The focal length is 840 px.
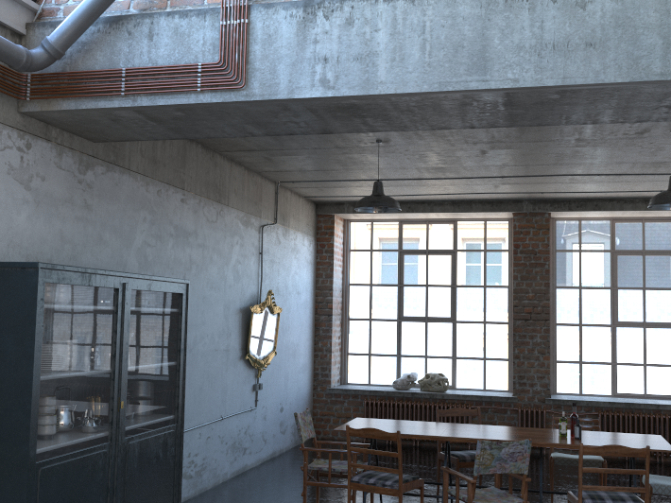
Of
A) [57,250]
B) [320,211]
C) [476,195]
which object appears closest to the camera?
[57,250]

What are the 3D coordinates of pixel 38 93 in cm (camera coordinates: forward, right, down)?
(596, -214, -114)

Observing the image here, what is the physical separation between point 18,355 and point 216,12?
2.63 m

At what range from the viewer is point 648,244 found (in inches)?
534

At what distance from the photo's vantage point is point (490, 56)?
5.23m

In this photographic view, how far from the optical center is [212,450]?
9.66m

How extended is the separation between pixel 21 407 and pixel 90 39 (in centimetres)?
260

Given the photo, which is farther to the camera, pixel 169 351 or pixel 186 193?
pixel 186 193

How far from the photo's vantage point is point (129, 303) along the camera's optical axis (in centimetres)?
649

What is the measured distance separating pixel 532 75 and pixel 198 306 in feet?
17.1

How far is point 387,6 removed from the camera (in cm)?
541

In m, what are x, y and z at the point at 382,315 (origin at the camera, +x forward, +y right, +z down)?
(14.51, 0.80, 1.10)

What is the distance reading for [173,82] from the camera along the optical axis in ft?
18.7

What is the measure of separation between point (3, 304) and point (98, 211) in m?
1.97

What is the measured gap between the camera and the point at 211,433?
9633 millimetres

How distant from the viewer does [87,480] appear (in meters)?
5.90

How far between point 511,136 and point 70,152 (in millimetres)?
4468

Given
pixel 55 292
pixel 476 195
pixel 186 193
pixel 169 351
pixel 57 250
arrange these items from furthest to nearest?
pixel 476 195
pixel 186 193
pixel 169 351
pixel 57 250
pixel 55 292

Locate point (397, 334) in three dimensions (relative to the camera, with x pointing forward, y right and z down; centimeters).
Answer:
(1439, 105, 141)

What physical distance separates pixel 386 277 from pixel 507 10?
9.53 metres

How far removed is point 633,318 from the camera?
44.4 ft

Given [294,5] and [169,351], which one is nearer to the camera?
[294,5]

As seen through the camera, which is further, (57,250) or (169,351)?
(169,351)
